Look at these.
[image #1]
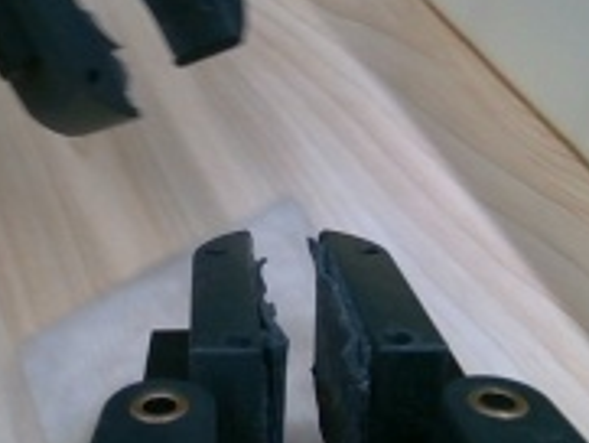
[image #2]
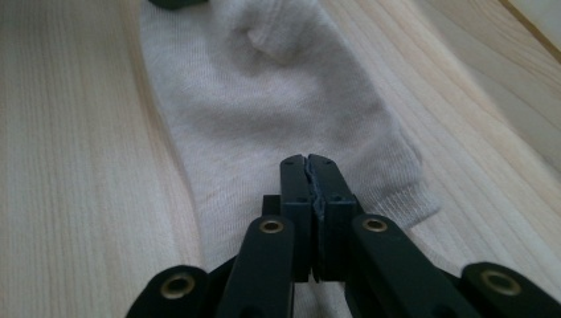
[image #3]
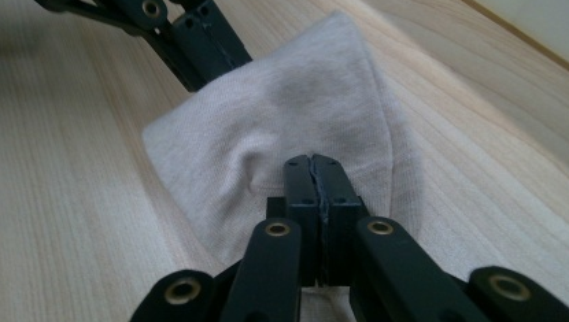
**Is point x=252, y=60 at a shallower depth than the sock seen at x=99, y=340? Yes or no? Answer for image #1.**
No

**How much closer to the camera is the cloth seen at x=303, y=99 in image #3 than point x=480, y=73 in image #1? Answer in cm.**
18.2 centimeters

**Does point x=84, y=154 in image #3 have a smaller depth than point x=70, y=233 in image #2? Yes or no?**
No

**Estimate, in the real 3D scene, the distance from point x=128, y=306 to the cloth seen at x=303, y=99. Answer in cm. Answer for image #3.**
About 9.6 centimeters

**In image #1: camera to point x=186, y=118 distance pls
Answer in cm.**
About 25.1 centimeters

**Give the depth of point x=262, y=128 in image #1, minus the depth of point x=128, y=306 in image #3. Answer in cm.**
14.3 centimeters

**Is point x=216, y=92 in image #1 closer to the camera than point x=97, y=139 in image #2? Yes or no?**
No

